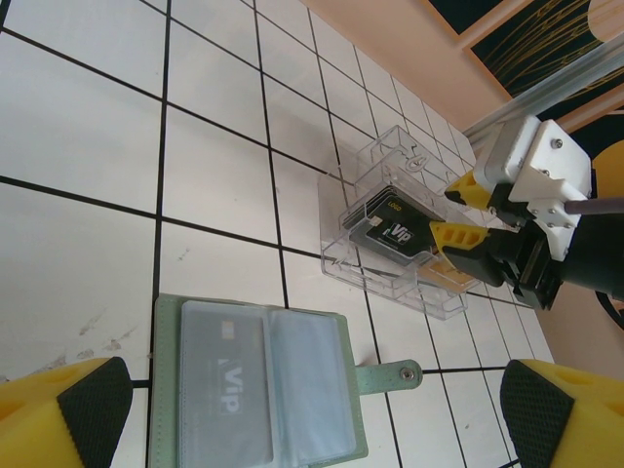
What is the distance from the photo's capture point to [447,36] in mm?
661

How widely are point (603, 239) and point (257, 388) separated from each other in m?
0.226

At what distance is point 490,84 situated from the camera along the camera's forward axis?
0.779 m

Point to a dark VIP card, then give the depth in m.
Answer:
[395,233], 0.344 m

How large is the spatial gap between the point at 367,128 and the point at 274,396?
38.1 centimetres

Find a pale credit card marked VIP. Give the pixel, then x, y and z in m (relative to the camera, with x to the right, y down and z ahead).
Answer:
[222, 385], at (-0.050, 0.085, 0.219)

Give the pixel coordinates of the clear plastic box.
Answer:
(385, 283)

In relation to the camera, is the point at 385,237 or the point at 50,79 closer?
the point at 50,79

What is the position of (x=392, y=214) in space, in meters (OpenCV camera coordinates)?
(0.070, -0.018, 0.327)

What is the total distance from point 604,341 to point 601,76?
1.657ft

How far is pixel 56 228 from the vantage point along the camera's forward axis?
19.9 centimetres

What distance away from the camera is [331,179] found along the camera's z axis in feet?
1.320

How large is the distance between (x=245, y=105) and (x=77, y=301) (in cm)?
22.8

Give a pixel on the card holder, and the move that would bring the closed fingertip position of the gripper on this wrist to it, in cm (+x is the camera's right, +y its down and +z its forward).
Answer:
(255, 391), offset (-3.4, 5.9, 13.6)

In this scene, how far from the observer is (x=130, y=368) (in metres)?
0.196

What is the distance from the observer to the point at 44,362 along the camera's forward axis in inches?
6.80

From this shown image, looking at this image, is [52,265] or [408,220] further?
[408,220]

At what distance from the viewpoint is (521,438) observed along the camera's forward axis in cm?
8.8

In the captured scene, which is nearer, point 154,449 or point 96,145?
point 154,449

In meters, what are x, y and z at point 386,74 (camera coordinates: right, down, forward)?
(0.131, -0.277, 0.657)

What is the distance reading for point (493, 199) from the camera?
21.9cm
